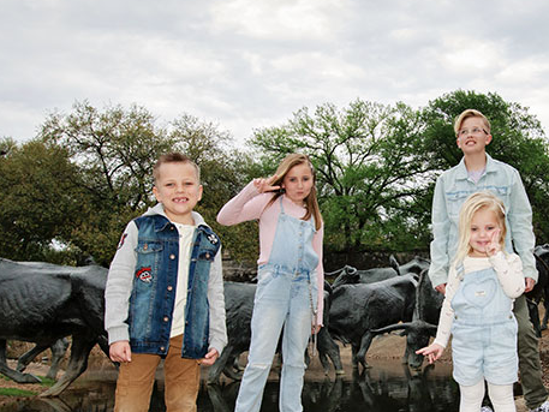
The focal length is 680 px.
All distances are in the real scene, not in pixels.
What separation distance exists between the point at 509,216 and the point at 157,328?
2.65 metres

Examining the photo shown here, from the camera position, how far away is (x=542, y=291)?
1555 cm

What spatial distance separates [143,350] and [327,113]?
41.3 metres

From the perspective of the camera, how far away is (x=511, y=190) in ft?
16.1

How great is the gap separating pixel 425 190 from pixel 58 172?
21.3 metres

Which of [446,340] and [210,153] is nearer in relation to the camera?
[446,340]

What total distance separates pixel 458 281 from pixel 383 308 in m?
8.51

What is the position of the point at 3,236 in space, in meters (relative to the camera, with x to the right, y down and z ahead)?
(-10.32, 1.30, 28.92)

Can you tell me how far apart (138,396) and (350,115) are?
1631 inches

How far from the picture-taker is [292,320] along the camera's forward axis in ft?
17.4

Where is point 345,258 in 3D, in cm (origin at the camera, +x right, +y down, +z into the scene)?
(389, 288, 3706)

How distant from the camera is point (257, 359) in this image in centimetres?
512

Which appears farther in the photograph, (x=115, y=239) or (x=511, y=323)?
(x=115, y=239)

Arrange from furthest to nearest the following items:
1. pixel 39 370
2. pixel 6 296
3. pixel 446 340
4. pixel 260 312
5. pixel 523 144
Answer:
pixel 523 144, pixel 39 370, pixel 6 296, pixel 260 312, pixel 446 340

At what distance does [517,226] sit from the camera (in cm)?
489

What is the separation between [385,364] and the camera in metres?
14.3

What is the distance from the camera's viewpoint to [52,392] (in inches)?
444

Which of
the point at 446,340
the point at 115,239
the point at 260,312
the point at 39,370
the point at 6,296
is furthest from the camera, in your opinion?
the point at 115,239

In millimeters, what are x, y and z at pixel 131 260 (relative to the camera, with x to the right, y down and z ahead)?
(-818, 330, 4224)

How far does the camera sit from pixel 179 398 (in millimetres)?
4248

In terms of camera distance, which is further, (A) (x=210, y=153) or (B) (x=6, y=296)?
(A) (x=210, y=153)

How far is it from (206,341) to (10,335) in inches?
314

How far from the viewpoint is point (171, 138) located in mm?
29841
